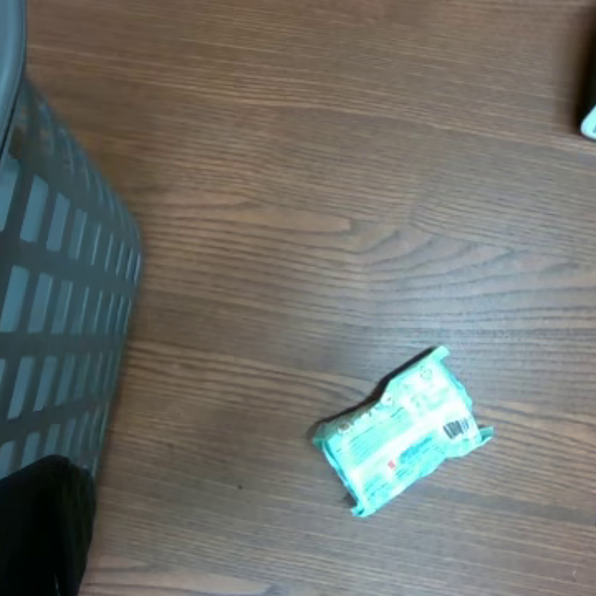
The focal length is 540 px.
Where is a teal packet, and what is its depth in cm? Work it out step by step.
Location: (389, 441)
Edges: (338, 472), (465, 392)
Size in pixels = sqrt((465 - 338)^2 + (472 - 392)^2) = 150 px
True size: about 10.9 cm
Depth = focal length * true size / size in pixels = 540 * 10.9 / 150 = 39.2 cm
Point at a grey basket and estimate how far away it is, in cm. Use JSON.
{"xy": [5, 315], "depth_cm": 19.8}
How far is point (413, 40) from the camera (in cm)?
44.5
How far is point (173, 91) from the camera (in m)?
0.43
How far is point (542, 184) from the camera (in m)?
0.44
